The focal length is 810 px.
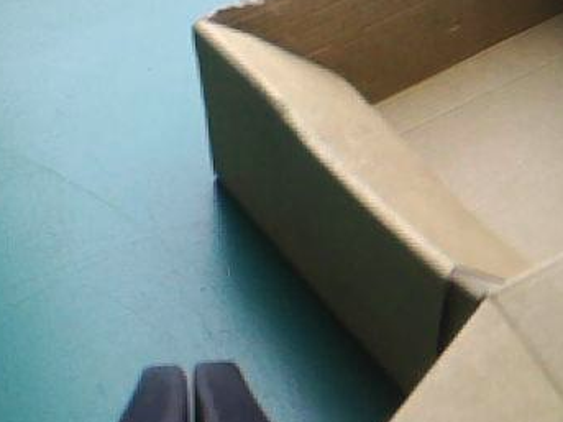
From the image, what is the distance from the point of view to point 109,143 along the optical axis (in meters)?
0.456

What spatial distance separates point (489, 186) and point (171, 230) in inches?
6.35

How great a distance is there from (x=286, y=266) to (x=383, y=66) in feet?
0.443

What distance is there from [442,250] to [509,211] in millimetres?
148

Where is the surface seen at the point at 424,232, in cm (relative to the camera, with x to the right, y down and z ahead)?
(4.8, 0.7, 28.7)

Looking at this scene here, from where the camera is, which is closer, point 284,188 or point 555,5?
point 284,188

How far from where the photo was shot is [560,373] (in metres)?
0.214

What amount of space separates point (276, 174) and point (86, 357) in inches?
4.57

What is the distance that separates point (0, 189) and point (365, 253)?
220 millimetres

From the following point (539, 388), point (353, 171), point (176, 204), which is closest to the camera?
point (539, 388)

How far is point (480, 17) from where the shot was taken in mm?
477

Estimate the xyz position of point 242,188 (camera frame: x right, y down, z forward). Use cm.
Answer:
(-1.9, -1.1, 39.9)

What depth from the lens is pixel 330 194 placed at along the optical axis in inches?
12.34

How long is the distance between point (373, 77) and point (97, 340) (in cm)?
21.1

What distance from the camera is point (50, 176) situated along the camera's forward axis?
1.430ft

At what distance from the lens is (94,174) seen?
0.437 metres

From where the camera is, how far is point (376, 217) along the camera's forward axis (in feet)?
0.970

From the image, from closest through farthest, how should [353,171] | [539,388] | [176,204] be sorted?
[539,388]
[353,171]
[176,204]

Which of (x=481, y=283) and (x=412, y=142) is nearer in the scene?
(x=481, y=283)

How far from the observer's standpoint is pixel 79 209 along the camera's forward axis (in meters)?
0.418

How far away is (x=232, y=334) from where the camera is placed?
0.362 meters

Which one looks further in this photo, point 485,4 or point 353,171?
point 485,4

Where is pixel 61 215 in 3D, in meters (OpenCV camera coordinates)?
(-0.115, 0.003, 0.414)
